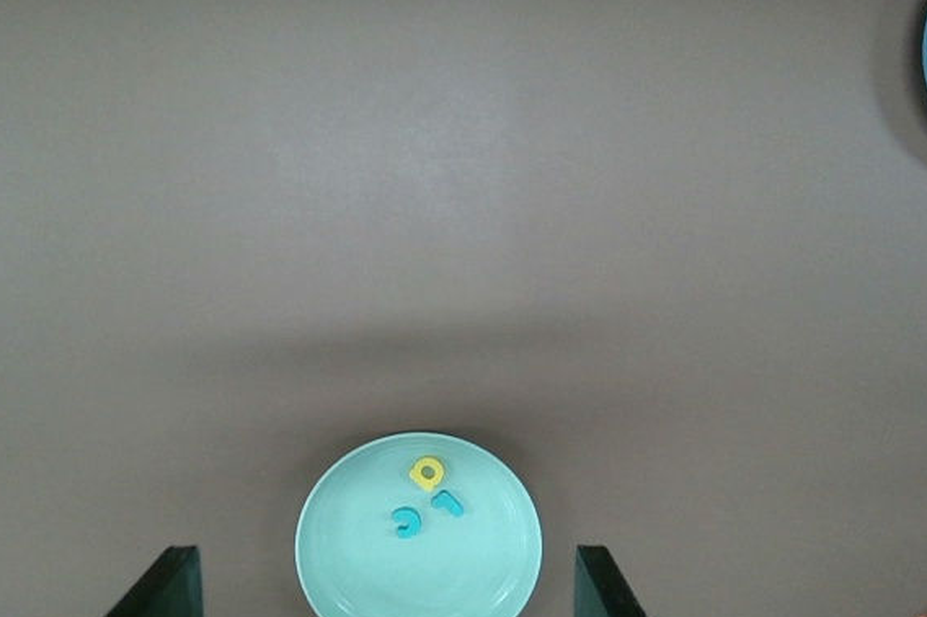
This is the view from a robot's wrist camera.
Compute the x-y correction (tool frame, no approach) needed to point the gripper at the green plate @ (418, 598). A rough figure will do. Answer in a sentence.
Move the gripper 0 cm to the right and 20 cm down.
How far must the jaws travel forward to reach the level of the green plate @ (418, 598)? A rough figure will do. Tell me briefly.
35 cm from the fingertips.
